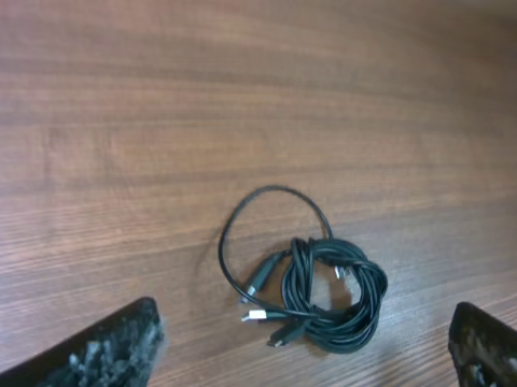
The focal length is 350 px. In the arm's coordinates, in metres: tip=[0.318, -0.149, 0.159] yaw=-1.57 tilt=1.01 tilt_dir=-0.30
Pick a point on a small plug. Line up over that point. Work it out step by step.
Small plug: pixel (291, 332)
Spot straight below the gripper: (196, 351)
Gap right in the image ≈ 0.065 m
Gap up in the image ≈ 0.015 m
Image right, in the arm's axes = (cos(yaw), sin(yaw)) = (cos(-1.57), sin(-1.57)) = (0.001, -1.000)
Image up, in the arm's axes = (-sin(yaw), cos(yaw)) = (1.000, 0.001)
Move = gap right × image right + gap up × image up = 0.065 × (0.001, -1.000) + 0.015 × (1.000, 0.001) = (0.015, -0.065) m
Target = tip + move = (0.318, -0.149) + (0.015, -0.065) = (0.333, -0.214) m
Distance to move = √(0.015² + (-0.065)²) = 0.067 m
Lined up before moving (within 0.02 m)? 0.067 ≥ 0.02, so no
